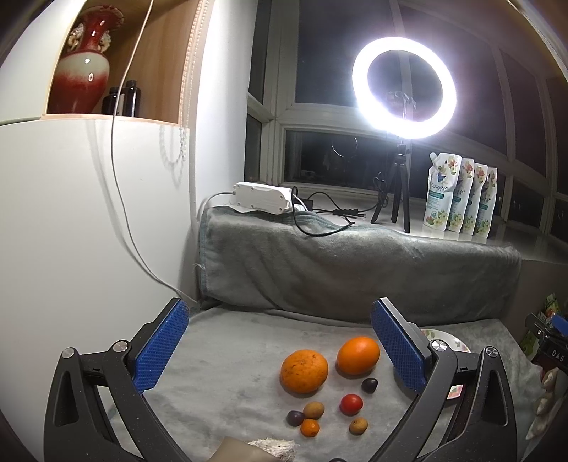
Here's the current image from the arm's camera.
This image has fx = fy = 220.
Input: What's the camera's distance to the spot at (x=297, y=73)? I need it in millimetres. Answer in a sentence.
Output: Measured from the camera, the spot at (x=297, y=73) is 934 mm away.
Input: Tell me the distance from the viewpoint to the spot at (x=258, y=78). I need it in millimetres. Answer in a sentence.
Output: The spot at (x=258, y=78) sits 896 mm from the camera.
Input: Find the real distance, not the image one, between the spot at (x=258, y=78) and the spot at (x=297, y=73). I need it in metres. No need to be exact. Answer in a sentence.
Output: The vector from the spot at (x=258, y=78) to the spot at (x=297, y=73) has a length of 0.22 m.
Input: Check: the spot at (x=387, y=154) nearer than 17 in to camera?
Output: no
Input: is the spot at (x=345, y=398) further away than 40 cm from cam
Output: no
